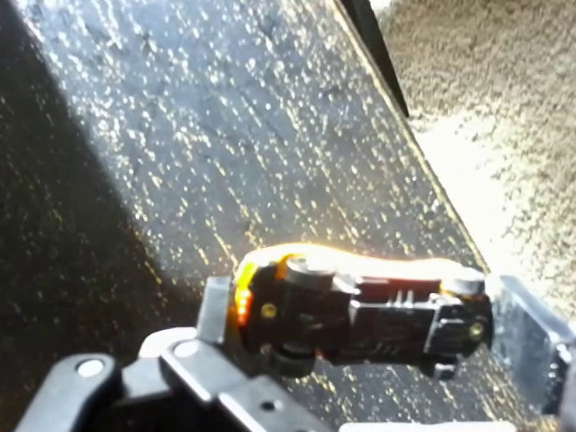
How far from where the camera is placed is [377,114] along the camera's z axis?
0.703 feet

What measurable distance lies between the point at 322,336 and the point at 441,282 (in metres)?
0.034

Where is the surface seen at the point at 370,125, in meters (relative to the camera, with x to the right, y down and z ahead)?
(0.030, -0.033, 0.213)

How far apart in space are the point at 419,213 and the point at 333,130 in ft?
0.149

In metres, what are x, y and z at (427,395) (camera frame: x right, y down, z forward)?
(0.052, 0.068, 0.215)

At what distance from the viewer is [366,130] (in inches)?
8.38

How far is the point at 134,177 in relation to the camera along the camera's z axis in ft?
0.618

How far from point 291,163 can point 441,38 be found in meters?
0.555

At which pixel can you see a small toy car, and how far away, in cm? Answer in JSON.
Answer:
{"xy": [375, 317], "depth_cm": 14.4}

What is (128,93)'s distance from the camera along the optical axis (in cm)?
18.9

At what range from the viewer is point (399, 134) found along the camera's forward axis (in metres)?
0.216

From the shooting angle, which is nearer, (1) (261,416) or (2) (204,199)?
(1) (261,416)

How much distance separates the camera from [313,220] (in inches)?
8.10

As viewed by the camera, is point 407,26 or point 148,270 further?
point 407,26

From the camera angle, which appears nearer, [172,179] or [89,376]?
[89,376]

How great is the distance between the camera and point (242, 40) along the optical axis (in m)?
0.200

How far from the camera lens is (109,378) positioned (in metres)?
0.107

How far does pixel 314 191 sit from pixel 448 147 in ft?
1.722
